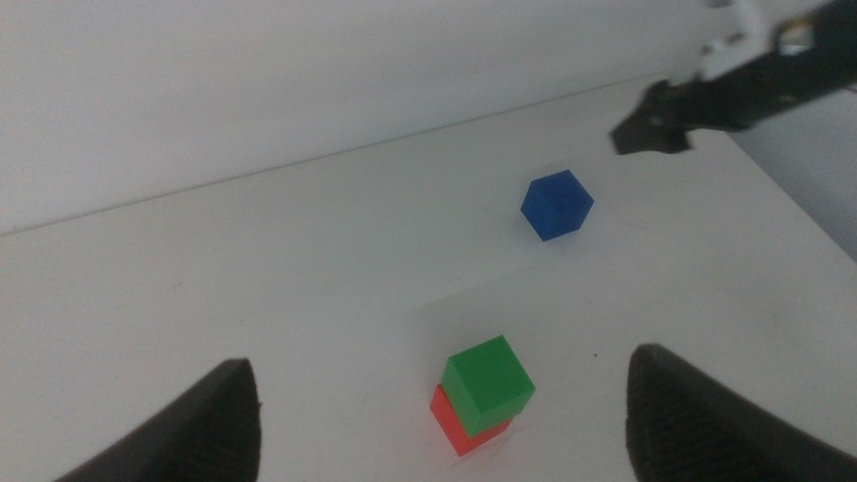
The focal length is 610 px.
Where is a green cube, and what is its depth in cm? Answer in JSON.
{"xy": [486, 383], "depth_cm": 45.7}
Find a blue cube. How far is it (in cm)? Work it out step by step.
Location: (557, 201)
Edges: (538, 178), (574, 230)
Apparent size = sqrt((574 - 538)^2 + (230 - 178)^2) = 63 px
Actual size: about 7.2 cm
Distance = focal length * actual size / apparent size = 610 * 7.2 / 63 = 69.7 cm
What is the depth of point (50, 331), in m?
0.567
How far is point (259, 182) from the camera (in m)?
0.715
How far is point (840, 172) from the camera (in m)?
0.823
